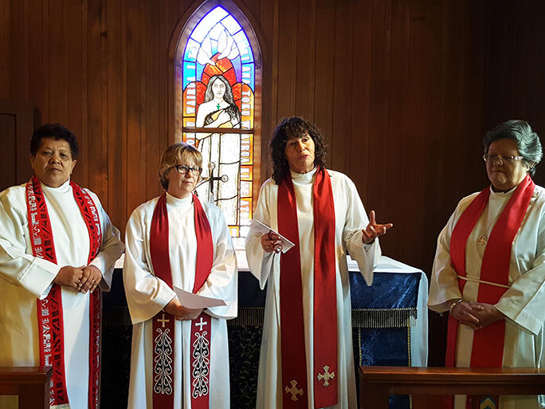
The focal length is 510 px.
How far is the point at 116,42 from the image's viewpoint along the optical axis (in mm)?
4528

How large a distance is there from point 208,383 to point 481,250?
4.87ft

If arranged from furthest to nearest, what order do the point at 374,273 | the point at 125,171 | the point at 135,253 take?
the point at 125,171 > the point at 374,273 > the point at 135,253

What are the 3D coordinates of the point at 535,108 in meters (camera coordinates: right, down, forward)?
(2.04, -0.74, 3.92)

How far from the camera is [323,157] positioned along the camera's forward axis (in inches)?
114

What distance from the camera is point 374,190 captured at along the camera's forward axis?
4.73m

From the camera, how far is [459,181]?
4.73m

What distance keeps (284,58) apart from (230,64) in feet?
1.74

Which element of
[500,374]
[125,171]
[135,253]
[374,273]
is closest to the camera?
[500,374]

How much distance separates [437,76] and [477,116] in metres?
0.53

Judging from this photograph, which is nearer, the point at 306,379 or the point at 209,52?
the point at 306,379

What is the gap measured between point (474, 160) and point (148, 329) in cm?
350

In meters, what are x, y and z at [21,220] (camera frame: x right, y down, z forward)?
(-1.24, 0.08, 2.50)

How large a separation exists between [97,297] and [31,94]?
259 centimetres

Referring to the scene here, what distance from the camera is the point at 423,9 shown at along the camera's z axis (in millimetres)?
4707

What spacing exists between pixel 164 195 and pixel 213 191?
2.17 metres

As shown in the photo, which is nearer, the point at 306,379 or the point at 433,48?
the point at 306,379

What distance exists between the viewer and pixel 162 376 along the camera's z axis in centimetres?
248

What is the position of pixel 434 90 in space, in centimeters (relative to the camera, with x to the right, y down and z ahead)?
(151, -106, 472)

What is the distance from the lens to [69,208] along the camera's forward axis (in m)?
2.61

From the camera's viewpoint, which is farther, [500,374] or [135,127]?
[135,127]

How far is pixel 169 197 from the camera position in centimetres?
263

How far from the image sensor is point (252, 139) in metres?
4.86
